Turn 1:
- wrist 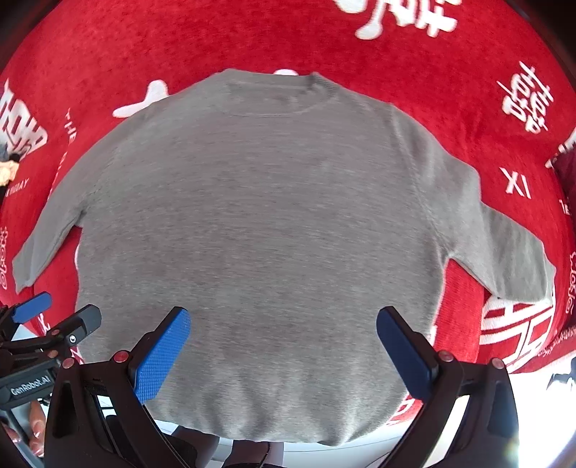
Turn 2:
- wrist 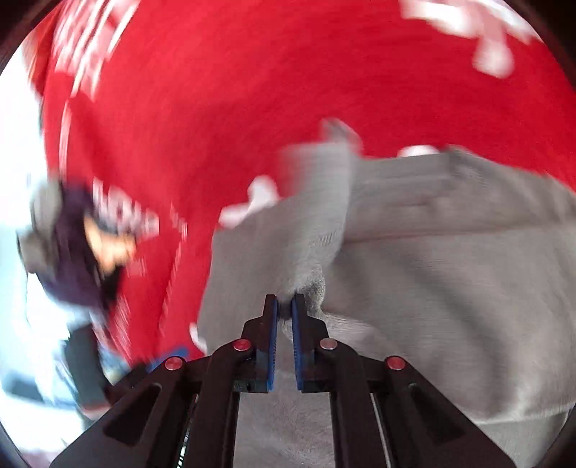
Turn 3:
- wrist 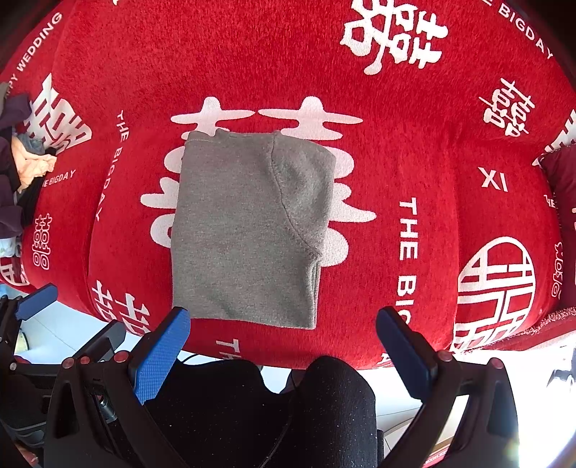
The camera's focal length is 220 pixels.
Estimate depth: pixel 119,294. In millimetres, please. 341
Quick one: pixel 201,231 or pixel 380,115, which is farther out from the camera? pixel 380,115
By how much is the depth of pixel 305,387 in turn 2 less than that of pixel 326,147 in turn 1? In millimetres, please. 157
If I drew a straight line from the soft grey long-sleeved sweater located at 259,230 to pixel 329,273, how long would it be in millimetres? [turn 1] 74
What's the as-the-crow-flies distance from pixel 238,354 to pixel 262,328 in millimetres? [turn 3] 83
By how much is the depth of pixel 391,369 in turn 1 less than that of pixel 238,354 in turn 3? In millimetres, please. 157
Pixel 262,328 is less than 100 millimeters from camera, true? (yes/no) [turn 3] no
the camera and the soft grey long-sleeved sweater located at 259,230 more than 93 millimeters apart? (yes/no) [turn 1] yes
